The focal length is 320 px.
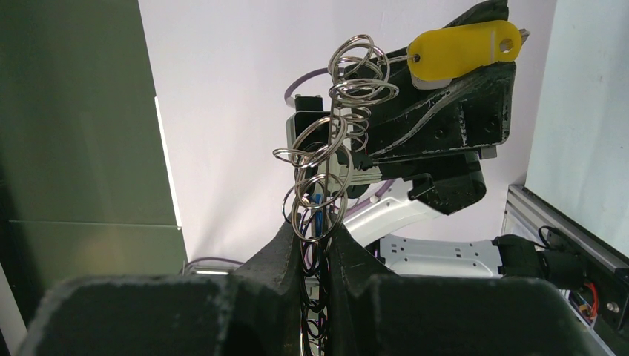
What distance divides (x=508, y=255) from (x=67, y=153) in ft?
4.452

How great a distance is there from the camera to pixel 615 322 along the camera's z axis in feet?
1.479

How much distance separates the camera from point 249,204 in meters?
0.937

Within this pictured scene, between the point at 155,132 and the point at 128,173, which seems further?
the point at 128,173

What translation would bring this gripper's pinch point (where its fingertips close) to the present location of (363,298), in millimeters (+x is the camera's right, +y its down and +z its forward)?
(6, -4, -114)

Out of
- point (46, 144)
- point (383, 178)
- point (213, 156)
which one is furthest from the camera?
point (46, 144)

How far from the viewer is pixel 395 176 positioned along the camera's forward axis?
1.130ft

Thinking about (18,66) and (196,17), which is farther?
(18,66)

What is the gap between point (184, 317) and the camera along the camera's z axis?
31mm

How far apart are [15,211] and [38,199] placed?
0.421ft

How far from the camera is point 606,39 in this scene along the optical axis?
1.603ft

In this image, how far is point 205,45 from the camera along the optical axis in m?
0.806

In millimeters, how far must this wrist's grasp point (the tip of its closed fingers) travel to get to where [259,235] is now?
850

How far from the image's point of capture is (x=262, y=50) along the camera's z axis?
788mm

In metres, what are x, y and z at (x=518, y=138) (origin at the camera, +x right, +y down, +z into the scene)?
(0.487, -0.099, 0.764)

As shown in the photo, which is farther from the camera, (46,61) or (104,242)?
(104,242)

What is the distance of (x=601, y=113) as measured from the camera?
0.495 meters

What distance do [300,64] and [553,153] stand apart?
58.1 cm

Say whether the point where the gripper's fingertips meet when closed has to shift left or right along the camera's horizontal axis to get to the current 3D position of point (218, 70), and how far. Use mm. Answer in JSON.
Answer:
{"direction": "left", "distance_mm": 254}

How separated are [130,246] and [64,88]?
0.600 metres

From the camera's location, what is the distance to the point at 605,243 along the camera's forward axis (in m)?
0.484

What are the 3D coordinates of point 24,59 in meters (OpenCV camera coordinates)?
(-0.942, -0.386, 1.019)

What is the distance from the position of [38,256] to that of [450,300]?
1.762 meters

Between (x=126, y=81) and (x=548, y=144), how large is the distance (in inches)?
44.47

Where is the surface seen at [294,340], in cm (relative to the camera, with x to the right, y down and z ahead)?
(-0.4, 3.0, 5.9)

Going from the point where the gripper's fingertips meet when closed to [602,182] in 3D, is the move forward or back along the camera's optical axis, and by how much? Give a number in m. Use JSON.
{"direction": "forward", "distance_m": 0.338}

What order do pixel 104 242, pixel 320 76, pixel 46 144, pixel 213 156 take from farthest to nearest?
pixel 104 242, pixel 46 144, pixel 213 156, pixel 320 76
